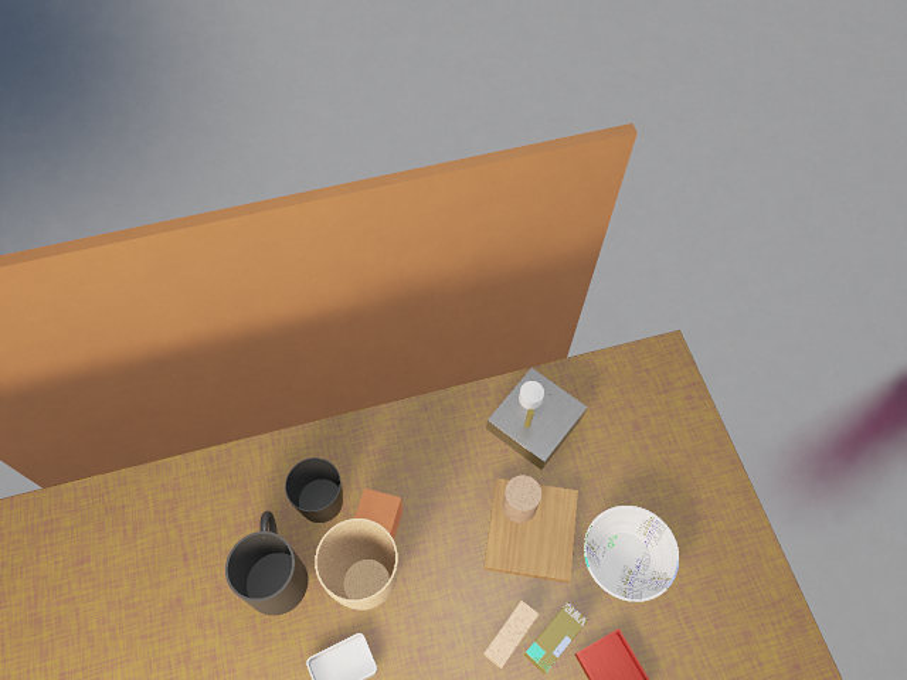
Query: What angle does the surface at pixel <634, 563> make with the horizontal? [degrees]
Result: ~0°
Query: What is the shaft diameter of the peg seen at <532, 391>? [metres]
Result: ~0.033 m
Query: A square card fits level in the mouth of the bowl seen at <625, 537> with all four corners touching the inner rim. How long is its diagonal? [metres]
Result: ~0.115 m
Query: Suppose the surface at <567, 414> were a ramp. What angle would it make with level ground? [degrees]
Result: ~1°
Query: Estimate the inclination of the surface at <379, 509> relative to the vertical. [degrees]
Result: ~90°
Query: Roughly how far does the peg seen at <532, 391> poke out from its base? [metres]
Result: ~0.023 m
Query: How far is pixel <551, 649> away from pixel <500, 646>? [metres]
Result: ~0.062 m
